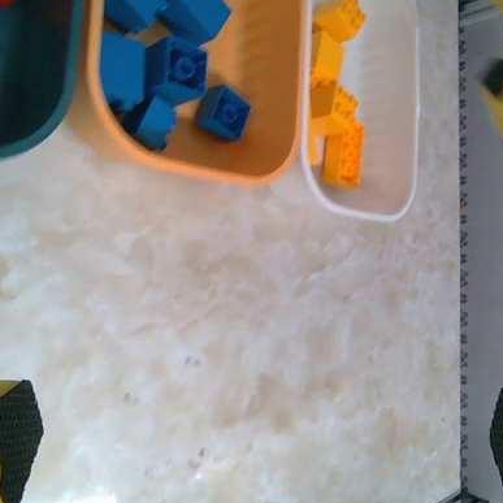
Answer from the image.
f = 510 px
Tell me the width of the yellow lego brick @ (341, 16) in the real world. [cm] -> 4.2 cm
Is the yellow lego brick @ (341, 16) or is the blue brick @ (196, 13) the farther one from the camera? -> The yellow lego brick
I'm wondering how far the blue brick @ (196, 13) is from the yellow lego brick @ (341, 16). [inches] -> 6.4 in
